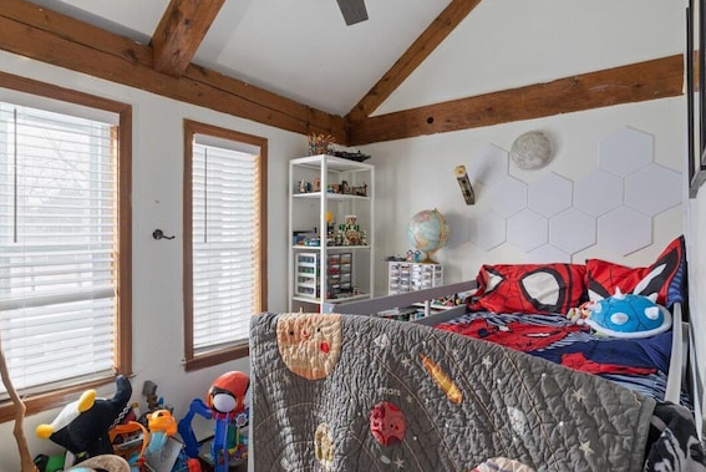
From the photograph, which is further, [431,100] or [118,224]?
[431,100]

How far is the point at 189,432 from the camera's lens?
2177 millimetres

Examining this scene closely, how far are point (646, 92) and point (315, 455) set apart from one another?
273 centimetres

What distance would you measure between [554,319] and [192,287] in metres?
2.13

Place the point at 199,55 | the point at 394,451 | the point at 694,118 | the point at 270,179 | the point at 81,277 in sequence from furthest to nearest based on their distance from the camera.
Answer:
the point at 270,179 → the point at 199,55 → the point at 81,277 → the point at 694,118 → the point at 394,451

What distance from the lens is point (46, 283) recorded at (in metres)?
1.89

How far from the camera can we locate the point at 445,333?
73 cm

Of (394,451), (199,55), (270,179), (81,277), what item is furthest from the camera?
(270,179)

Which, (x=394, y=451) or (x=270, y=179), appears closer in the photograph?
(x=394, y=451)

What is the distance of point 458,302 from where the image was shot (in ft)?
9.23

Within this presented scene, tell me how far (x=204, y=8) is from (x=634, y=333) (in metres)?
2.47

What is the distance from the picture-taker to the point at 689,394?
51.5 inches

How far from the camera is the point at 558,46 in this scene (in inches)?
107

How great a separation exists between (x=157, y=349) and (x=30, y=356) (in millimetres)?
606

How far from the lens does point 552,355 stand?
1552 millimetres

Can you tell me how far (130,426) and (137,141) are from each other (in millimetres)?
1508

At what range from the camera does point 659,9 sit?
7.87ft

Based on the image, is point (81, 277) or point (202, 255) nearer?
point (81, 277)

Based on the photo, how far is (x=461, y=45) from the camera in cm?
305

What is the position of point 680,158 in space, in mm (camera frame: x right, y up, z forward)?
(1851, 437, 2326)

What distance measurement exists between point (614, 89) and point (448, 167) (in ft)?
3.71

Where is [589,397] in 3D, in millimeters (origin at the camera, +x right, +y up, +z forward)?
(327, -224, 563)

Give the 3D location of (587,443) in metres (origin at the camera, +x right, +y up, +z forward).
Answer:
(0.32, -0.28, 0.56)
